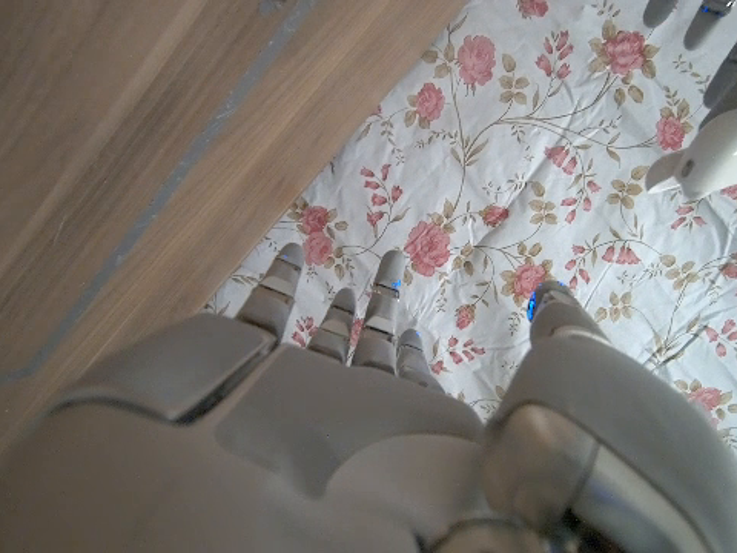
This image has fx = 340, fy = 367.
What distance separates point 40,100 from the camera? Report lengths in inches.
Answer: Approx. 8.4 inches.
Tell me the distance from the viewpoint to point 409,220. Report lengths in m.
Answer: Approx. 0.577 meters.
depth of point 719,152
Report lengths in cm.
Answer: Approx. 14.0 centimeters.
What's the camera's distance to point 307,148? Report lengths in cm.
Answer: Approx. 47.6 centimeters.
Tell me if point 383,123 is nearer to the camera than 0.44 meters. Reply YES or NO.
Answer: NO.
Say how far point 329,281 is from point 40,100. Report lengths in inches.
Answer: Approx. 17.3 inches.
